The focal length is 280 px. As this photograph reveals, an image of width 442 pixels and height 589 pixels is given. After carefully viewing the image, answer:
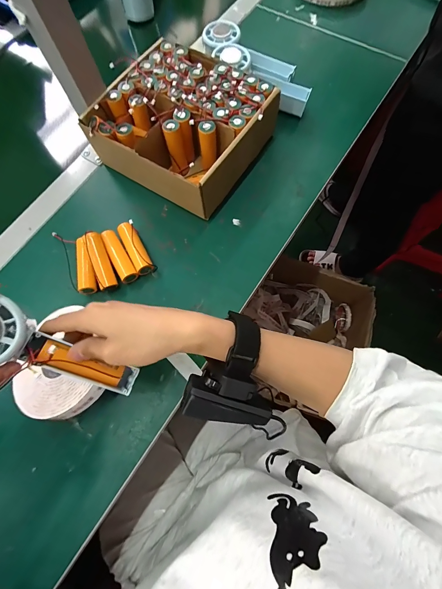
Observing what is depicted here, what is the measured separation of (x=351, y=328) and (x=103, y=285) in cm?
72.9

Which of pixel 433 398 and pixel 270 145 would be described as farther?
pixel 270 145

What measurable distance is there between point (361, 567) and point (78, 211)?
0.461 meters

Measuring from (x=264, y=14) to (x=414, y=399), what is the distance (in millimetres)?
657

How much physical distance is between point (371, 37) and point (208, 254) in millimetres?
508

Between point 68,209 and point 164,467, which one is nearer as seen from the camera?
point 68,209

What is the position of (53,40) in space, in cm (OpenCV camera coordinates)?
(-17.6, -26.8, 29.6)

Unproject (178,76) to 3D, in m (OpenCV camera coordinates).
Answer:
(-0.056, -0.289, 0.373)

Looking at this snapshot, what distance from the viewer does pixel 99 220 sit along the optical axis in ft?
1.307

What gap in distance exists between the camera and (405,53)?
482mm

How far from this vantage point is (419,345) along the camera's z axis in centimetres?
112.6

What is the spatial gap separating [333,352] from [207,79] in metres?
0.372

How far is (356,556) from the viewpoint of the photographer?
156 millimetres

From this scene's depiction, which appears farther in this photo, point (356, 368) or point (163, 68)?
point (163, 68)

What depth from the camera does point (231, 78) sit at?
366mm

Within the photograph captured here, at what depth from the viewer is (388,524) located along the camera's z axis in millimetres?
152

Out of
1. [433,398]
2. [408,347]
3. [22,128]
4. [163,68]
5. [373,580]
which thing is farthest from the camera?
[408,347]

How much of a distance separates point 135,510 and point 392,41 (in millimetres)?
898

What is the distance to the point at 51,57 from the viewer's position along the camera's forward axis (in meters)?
0.321

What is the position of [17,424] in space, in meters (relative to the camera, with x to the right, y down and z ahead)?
(-0.232, 0.149, 0.320)

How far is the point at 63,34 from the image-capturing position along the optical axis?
0.299m

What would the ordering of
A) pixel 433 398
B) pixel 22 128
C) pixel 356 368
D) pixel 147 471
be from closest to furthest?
pixel 433 398
pixel 356 368
pixel 147 471
pixel 22 128

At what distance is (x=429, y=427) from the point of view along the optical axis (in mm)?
181
